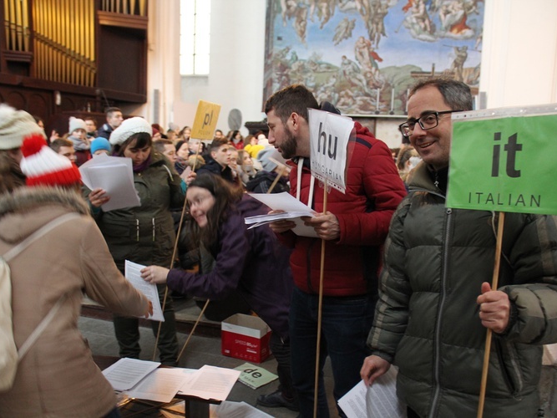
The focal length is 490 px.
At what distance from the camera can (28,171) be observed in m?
1.71

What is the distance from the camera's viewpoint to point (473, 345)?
144cm

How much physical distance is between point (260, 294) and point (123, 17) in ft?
38.0

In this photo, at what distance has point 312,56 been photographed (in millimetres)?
16421

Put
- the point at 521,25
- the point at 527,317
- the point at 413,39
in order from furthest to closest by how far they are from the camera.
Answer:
the point at 413,39, the point at 521,25, the point at 527,317

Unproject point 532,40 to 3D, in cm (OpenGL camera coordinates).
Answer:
(655, 434, -1267)

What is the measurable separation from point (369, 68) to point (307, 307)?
14.7 m

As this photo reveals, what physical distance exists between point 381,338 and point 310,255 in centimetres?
63

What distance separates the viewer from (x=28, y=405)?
159 cm

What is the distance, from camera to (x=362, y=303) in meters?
2.17

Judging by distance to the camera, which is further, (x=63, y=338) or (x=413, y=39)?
(x=413, y=39)

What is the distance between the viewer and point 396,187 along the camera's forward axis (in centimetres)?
215

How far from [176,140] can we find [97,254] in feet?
22.4

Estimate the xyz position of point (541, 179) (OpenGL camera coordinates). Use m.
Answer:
(0.67, 0.08, -1.25)

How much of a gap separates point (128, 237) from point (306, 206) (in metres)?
1.92

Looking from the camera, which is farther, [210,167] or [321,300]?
[210,167]

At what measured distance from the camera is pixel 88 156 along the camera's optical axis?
6479 millimetres

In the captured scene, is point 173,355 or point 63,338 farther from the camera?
point 173,355

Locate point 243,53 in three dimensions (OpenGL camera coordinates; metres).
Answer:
(-1.22, 5.40, -17.03)

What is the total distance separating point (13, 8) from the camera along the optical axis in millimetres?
9872

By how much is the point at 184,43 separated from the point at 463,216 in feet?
68.3

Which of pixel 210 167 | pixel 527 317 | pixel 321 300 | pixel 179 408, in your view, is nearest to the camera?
pixel 527 317

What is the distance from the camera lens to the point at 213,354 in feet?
13.7
